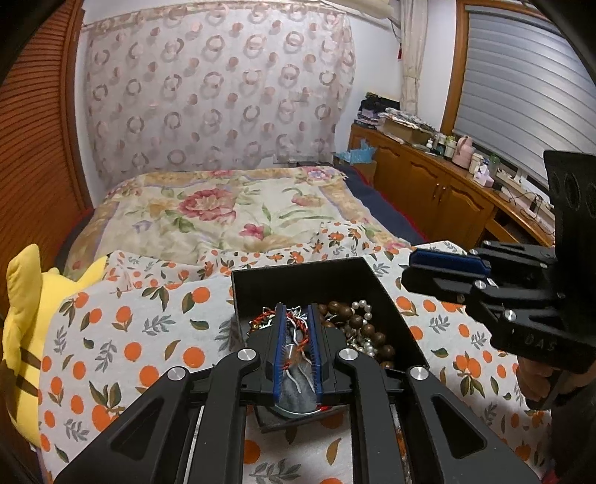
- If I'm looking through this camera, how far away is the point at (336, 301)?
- 9.5 in
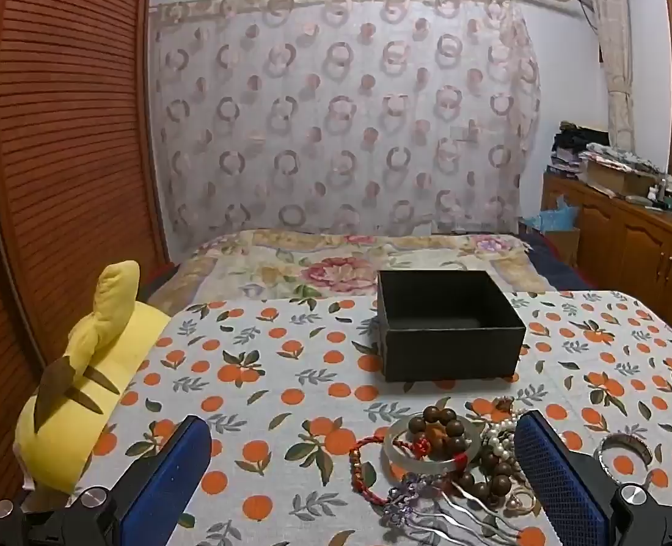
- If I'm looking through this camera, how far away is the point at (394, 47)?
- 73.3 in
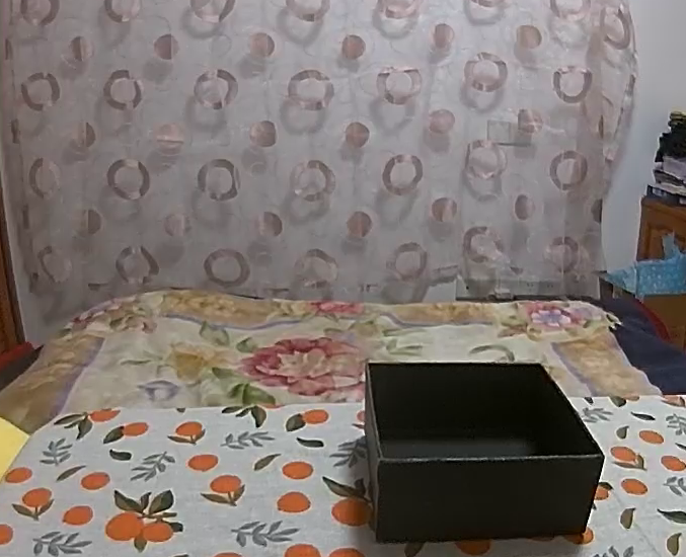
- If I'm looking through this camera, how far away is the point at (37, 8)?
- 76.2 in
